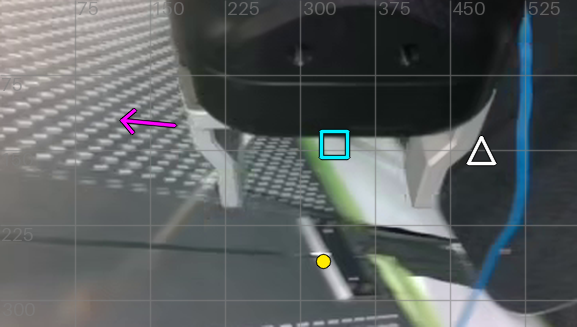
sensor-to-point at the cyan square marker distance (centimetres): 73.5
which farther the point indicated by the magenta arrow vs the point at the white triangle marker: point at the white triangle marker
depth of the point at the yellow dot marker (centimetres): 46.3
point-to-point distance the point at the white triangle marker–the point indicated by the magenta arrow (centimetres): 66.1
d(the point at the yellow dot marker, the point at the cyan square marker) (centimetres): 30.1
